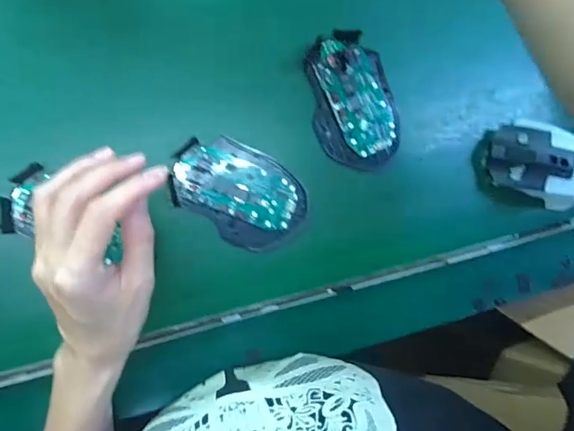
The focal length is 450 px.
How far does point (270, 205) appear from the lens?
369 millimetres

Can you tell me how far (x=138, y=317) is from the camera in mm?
268

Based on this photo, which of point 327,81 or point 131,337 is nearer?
point 131,337

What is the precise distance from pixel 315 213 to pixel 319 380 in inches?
11.46

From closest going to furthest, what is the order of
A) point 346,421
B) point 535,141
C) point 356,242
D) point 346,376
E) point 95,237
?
point 95,237, point 346,421, point 346,376, point 535,141, point 356,242

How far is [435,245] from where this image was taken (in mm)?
505

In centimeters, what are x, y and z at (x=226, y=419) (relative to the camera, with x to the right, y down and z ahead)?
(-3.7, 12.1, 27.5)

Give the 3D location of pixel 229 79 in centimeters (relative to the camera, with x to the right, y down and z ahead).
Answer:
(-7.2, -16.9, 54.9)

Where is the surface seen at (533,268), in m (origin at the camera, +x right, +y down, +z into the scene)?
(0.212, 0.045, 0.428)

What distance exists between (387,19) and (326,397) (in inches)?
15.55

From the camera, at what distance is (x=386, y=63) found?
0.515 meters

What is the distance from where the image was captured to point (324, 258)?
556 mm

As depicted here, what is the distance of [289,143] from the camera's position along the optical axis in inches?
22.39

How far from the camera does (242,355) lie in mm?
439

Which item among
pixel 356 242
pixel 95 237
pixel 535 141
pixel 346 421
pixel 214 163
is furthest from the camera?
pixel 356 242

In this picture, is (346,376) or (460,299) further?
(460,299)

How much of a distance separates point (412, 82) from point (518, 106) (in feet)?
0.366

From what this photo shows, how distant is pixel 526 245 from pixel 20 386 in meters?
0.435

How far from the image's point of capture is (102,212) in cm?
23.0

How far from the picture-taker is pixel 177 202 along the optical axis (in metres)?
0.353

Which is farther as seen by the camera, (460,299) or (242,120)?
(242,120)

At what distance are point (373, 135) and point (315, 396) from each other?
0.708 feet

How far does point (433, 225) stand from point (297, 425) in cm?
30.4
